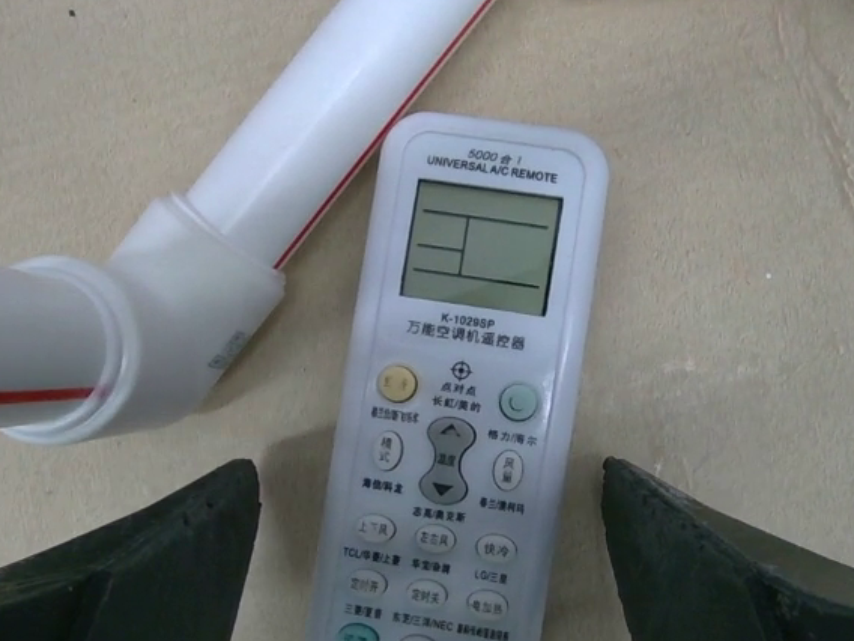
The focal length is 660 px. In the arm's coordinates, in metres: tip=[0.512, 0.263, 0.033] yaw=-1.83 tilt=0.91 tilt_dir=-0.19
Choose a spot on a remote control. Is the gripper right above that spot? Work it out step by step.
Remote control: pixel (484, 229)
Spot straight below the gripper: (429, 478)
Offset right in the picture ≈ 0.013 m
Offset up in the picture ≈ 0.053 m
Picture right, in the arm's axes = (cos(yaw), sin(yaw)) = (cos(-1.83), sin(-1.83)) = (-0.256, -0.967)
Picture up, in the arm's axes = (-sin(yaw), cos(yaw)) = (0.967, -0.256)
Move = offset right × picture right + offset up × picture up = 0.013 × (-0.256, -0.967) + 0.053 × (0.967, -0.256) = (0.048, -0.026) m
Goal = tip + move = (0.512, 0.263) + (0.048, -0.026) = (0.560, 0.237) m
Distance to move = √(0.048² + (-0.026)²) = 0.055 m
Lined up (within 0.02 m)? 0.055 ≥ 0.02, so no
